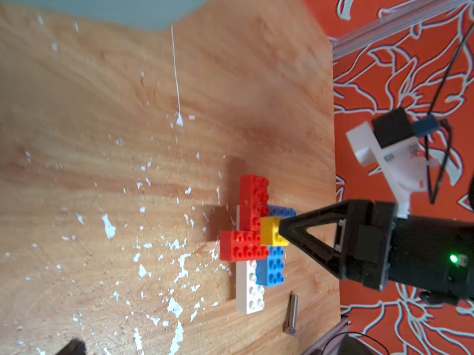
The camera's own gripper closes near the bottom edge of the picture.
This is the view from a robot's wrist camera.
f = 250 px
Operator check: the blue brick seen at column 269, row 267 left or right of TCP? Answer: right
Check the distance from my fingertips to the white lego brick seen at column 249, row 292. Report lengths in mm. Number only. Answer: 239
In this image, how far are the gripper's fingertips from the yellow square? Report lengths in mm. Number only. Answer: 226
Distance the end effector must still advance to draw even with the blue brick seen at column 269, row 267? Report lengths in mm. Number only. Answer: 196
